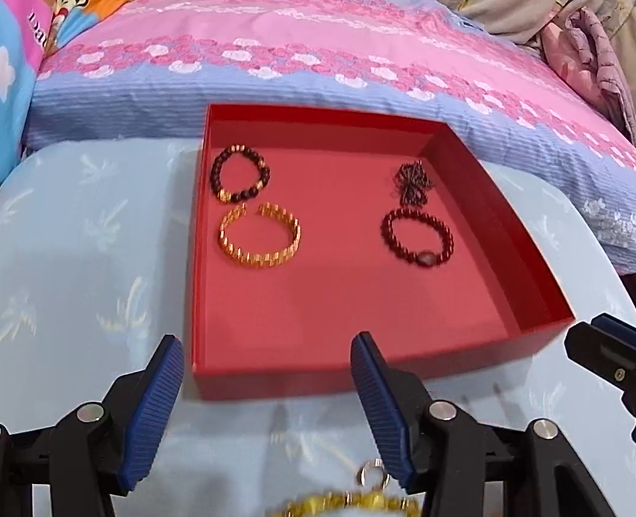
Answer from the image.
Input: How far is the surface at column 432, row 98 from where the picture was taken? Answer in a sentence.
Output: It's roughly 421 millimetres from the lens.
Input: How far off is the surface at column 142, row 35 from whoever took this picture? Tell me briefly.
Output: Looks like 419 millimetres.
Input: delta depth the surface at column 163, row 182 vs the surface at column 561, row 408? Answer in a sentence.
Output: The surface at column 163, row 182 is 72 millimetres farther back.
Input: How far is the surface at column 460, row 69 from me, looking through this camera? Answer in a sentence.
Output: The depth is 561 millimetres.
